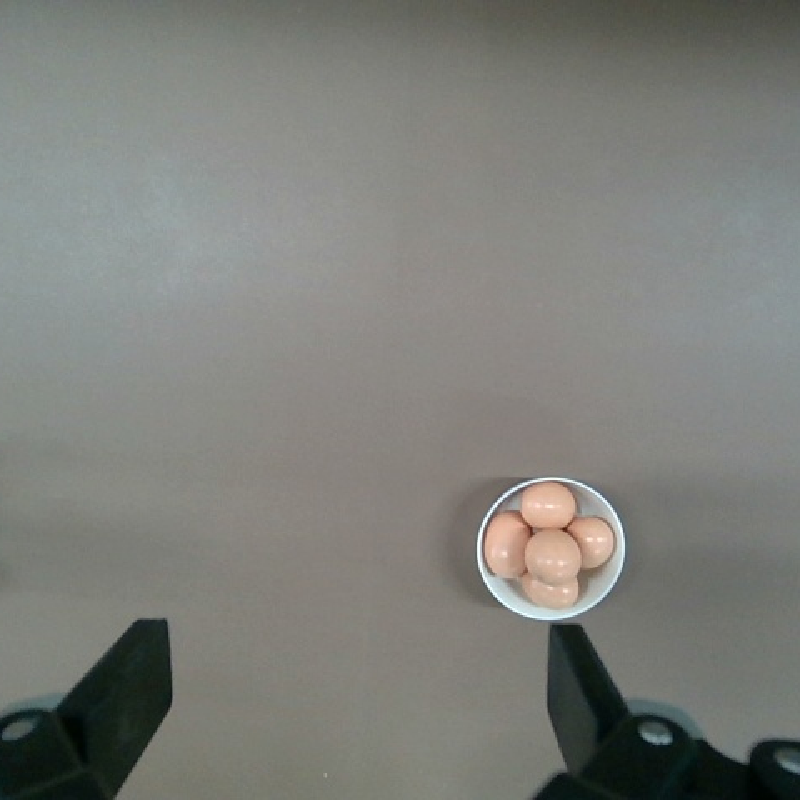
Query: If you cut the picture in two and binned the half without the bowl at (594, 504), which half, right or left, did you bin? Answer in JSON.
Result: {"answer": "left"}
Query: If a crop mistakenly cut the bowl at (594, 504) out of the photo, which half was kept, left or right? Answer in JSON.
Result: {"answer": "left"}
